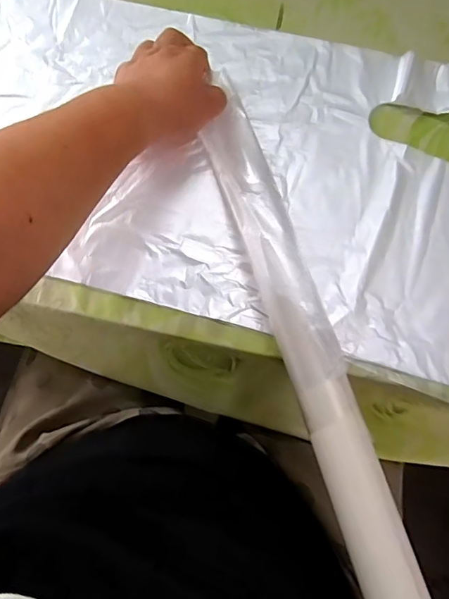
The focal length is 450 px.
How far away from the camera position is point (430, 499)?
109.2 centimetres

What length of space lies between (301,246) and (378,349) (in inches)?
4.04

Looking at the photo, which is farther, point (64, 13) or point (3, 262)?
point (64, 13)

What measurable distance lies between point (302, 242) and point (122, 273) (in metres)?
0.158

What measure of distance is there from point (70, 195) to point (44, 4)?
318mm

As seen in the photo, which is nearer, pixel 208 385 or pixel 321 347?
pixel 321 347

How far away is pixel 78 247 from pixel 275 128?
0.708 feet

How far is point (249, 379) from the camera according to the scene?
0.437 metres

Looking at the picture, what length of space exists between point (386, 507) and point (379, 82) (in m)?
0.366

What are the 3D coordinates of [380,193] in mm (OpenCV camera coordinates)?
(139, -96, 409)

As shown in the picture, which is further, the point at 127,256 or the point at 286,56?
the point at 286,56

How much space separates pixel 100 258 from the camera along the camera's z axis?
0.384 meters

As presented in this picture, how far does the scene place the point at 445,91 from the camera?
433 millimetres

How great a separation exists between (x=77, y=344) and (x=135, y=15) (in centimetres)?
34.6

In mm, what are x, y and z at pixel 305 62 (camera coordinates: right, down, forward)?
(82, -240, 439)

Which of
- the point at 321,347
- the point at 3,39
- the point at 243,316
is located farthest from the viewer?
the point at 3,39

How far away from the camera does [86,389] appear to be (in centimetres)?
44.4

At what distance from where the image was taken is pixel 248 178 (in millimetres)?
380

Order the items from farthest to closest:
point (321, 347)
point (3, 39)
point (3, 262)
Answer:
point (3, 39) > point (321, 347) > point (3, 262)

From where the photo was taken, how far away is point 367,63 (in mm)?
439

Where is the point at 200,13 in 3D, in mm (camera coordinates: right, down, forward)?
(-25, -306, 449)

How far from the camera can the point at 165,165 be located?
40.9cm

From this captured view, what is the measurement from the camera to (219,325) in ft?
1.231
